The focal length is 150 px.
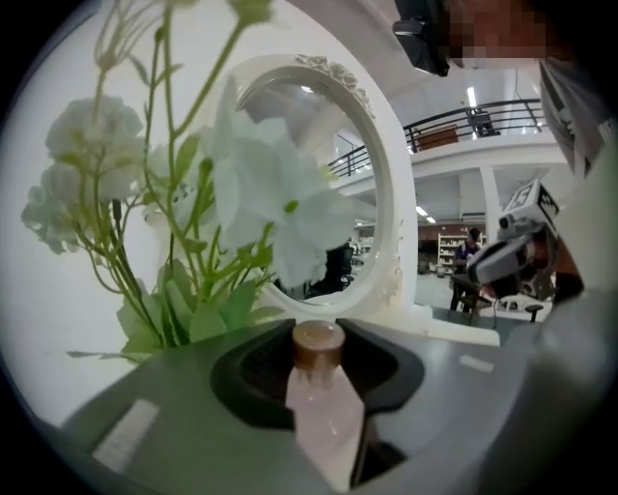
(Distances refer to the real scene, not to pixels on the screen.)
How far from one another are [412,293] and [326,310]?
2.940 feet

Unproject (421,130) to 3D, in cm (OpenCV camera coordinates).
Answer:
(231.2, -249.5, 212.3)

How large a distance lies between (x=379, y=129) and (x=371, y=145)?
0.061m

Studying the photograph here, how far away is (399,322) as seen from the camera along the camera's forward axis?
1.409ft

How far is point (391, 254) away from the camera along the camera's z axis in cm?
42.5

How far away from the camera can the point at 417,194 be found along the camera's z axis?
314.4 centimetres

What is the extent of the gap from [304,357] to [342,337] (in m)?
0.026

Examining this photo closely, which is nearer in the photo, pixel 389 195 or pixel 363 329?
pixel 363 329

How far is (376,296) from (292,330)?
37.5cm

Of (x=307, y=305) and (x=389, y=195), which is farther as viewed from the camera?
(x=389, y=195)

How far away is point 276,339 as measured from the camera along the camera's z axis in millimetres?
74

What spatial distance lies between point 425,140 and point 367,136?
3271mm

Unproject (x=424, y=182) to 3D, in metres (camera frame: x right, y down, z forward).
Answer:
(2.320, -1.364, 2.415)

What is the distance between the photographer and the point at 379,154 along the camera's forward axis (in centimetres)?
40.2

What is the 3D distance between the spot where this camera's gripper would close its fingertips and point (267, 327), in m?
0.045

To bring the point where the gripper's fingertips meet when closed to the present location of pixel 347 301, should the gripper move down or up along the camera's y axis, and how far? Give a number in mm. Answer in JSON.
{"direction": "down", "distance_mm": 66}

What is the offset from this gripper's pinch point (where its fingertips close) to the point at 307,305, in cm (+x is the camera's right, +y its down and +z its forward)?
(-1.4, 3.9, 11.6)

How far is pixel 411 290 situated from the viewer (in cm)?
80.2

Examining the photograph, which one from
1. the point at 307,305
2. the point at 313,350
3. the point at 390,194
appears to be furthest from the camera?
the point at 390,194

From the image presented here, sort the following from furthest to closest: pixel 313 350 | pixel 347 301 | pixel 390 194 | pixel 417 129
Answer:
pixel 417 129 → pixel 390 194 → pixel 347 301 → pixel 313 350

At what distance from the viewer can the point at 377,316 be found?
405 mm

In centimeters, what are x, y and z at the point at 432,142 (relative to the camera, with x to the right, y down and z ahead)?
(236.3, -207.9, 199.3)

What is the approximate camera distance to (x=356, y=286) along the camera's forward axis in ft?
1.271

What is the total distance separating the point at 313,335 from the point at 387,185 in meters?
0.497

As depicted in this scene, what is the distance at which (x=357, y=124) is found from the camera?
37.0 centimetres

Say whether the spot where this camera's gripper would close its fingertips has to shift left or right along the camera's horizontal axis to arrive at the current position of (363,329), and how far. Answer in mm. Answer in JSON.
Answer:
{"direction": "right", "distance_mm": 23}
